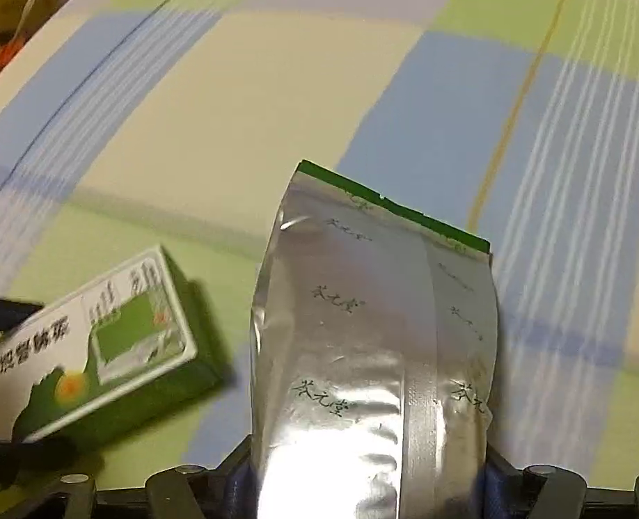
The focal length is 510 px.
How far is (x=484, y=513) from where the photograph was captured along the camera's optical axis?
0.328ft

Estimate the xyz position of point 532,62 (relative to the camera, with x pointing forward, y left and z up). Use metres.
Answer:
(0.261, -0.116, 0.114)

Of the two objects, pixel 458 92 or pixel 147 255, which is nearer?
pixel 147 255

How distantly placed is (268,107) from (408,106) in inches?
2.96

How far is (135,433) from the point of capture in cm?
19.5

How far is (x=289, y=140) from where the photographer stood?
10.21 inches

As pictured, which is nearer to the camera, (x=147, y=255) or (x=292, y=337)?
(x=292, y=337)

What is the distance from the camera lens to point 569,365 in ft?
0.577

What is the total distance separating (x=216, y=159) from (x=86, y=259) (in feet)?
0.274

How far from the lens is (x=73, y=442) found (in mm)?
182

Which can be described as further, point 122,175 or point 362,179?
point 122,175

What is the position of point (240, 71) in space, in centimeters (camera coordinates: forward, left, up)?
(30.0, 4.9, 11.4)

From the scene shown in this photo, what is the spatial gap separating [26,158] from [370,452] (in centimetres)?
31.0

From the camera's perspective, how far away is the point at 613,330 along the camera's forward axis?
17.8 centimetres

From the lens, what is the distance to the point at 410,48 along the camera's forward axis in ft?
0.927

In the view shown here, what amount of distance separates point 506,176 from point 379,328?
0.440 feet

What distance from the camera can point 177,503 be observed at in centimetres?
7.9

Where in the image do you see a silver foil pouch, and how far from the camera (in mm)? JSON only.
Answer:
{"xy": [373, 383], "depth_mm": 114}

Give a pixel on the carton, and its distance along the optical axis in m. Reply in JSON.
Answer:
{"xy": [87, 355], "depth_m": 0.185}
